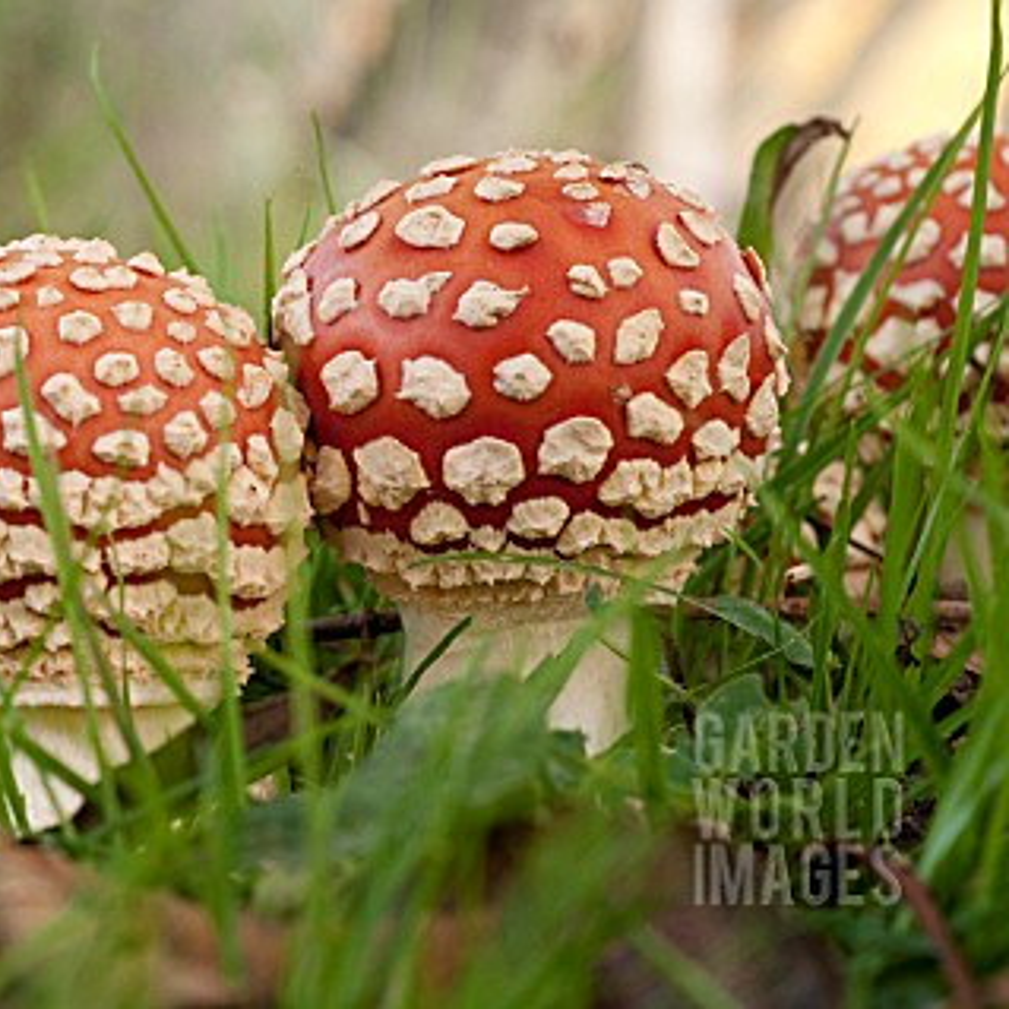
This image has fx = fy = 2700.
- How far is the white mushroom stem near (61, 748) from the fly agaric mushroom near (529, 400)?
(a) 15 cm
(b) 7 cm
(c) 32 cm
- (b) 7 cm
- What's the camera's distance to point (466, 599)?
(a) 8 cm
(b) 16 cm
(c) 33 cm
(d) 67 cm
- (c) 33 cm
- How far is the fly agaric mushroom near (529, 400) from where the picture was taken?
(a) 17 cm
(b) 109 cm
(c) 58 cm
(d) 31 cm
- (d) 31 cm
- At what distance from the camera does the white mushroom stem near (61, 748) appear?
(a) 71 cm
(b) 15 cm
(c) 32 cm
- (c) 32 cm
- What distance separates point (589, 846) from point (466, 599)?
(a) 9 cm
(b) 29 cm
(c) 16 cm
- (a) 9 cm
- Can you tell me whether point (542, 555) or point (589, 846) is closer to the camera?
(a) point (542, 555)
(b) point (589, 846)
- (b) point (589, 846)
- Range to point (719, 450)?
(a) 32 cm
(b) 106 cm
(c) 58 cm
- (a) 32 cm
